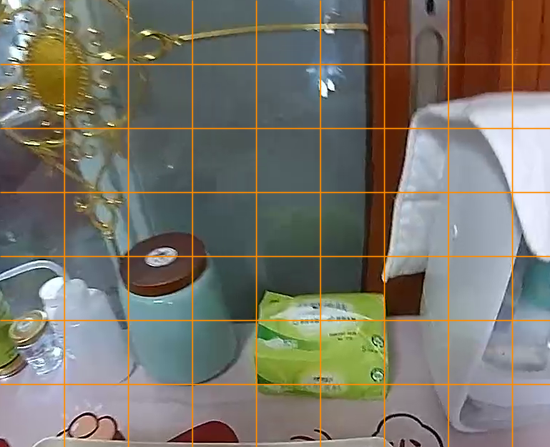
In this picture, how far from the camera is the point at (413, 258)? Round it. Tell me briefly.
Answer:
Maybe 41 centimeters.
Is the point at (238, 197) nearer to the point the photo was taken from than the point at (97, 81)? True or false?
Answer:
false
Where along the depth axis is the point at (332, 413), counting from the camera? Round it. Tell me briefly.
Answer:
39 centimeters.
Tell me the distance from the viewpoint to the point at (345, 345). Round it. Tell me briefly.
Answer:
Roughly 38 centimeters.
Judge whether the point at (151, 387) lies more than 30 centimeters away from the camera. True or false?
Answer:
true
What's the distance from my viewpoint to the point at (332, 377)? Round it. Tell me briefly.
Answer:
I'd estimate 38 centimeters.
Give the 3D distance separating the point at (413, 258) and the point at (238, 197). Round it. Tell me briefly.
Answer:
19 centimeters or so.
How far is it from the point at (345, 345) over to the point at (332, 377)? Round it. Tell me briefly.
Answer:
Around 3 centimeters, point to point.
